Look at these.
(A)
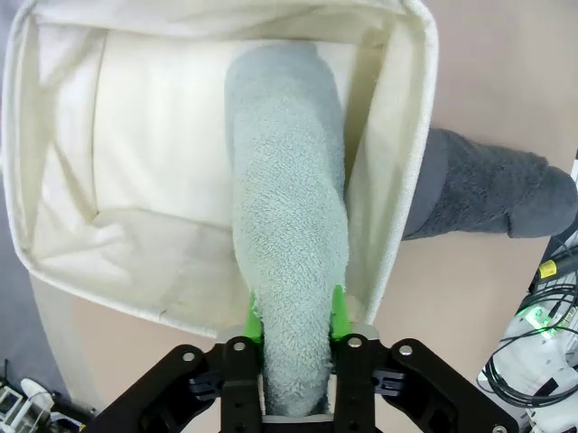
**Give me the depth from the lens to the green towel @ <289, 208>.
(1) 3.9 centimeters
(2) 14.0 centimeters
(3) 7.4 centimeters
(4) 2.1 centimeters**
(2) 14.0 centimeters

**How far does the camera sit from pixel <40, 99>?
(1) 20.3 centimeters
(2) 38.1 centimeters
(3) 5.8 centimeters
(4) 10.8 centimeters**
(1) 20.3 centimeters

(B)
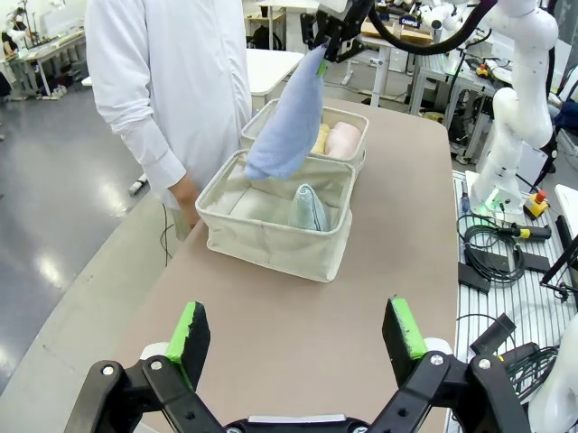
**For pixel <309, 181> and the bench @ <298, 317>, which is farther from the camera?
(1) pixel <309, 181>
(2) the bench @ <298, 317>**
(1) pixel <309, 181>

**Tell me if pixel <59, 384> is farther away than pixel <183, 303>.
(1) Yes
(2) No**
(1) Yes

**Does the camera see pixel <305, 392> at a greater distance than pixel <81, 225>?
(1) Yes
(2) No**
(2) No

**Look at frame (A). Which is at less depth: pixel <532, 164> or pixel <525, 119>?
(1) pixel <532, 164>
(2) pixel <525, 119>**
(1) pixel <532, 164>

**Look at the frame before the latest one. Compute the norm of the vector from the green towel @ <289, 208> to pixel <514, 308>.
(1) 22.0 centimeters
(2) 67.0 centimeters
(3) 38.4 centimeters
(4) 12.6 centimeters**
(3) 38.4 centimeters

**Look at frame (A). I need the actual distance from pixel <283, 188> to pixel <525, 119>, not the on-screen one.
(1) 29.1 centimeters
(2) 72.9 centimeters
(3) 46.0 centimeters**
(1) 29.1 centimeters

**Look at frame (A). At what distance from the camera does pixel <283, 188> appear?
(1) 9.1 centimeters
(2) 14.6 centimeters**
(2) 14.6 centimeters

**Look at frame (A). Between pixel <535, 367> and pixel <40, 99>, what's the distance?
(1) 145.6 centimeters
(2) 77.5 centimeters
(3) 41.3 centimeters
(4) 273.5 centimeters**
(2) 77.5 centimeters

